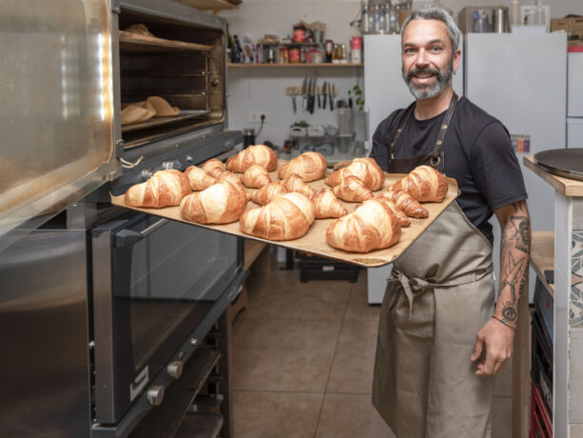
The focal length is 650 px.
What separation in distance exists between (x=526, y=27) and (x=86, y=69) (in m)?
3.52

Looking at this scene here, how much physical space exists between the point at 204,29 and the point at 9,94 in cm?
147

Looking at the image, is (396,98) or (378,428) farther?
(396,98)

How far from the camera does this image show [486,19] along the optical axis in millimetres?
4199

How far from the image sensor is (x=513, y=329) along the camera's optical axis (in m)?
1.74

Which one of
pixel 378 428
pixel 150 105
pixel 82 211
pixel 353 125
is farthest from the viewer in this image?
pixel 353 125

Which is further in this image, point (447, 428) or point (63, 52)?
point (447, 428)

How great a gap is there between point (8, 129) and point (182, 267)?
3.51 ft

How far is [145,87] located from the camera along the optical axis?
96.4 inches

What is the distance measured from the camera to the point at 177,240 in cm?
185

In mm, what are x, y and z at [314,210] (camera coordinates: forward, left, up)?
(1388, -49, 17)

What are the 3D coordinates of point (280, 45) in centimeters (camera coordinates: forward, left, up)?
(524, 9, 140)

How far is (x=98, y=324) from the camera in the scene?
4.52 ft

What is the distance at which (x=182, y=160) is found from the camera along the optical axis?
181 cm

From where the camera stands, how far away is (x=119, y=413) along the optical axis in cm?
143

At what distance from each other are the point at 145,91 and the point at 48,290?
4.38 feet

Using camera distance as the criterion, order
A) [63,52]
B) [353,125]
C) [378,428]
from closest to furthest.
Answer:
[63,52]
[378,428]
[353,125]

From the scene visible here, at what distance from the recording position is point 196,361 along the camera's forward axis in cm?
228

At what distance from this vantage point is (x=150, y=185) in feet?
4.59

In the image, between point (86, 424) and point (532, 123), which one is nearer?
point (86, 424)

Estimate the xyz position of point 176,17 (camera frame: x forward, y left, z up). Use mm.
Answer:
(1742, 307, 537)

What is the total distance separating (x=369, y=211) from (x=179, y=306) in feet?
2.76

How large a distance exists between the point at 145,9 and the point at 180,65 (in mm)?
898
